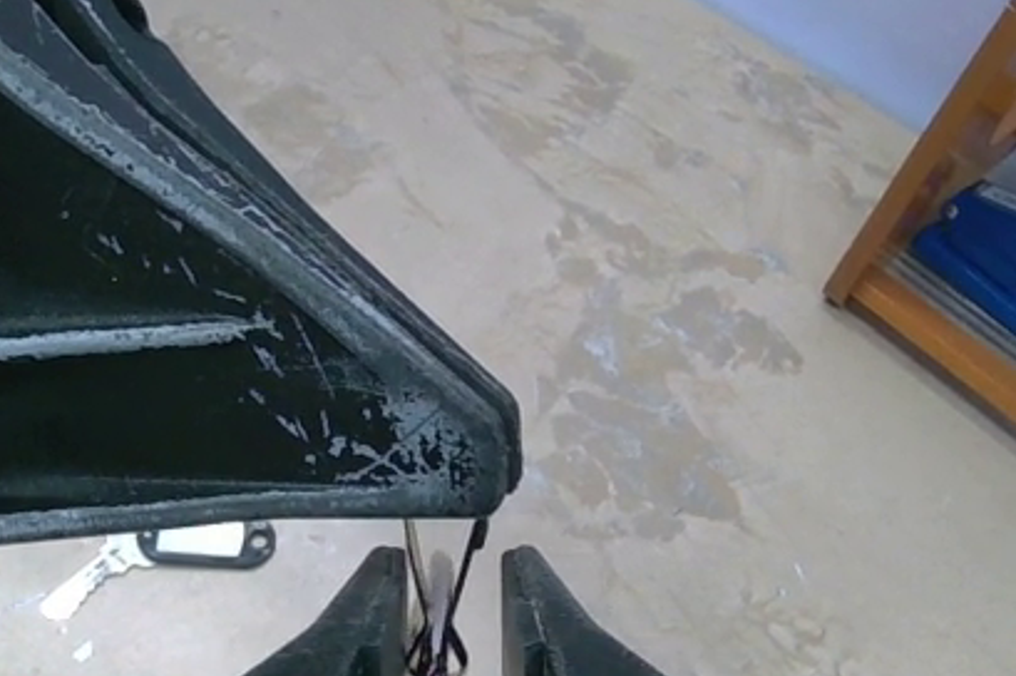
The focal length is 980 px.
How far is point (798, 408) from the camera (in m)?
0.414
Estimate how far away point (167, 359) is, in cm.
12.0
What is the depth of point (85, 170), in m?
0.114
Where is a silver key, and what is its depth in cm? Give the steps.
Position in the image: (122, 555)
Endpoints: (41, 608), (137, 546)
Span in pixels = √((137 - 41)² + (608 - 546)²) = 114 px
True span ≈ 3.8 cm
Depth = focal length · true span / span in pixels = 980 · 3.8 / 114 = 32.7 cm
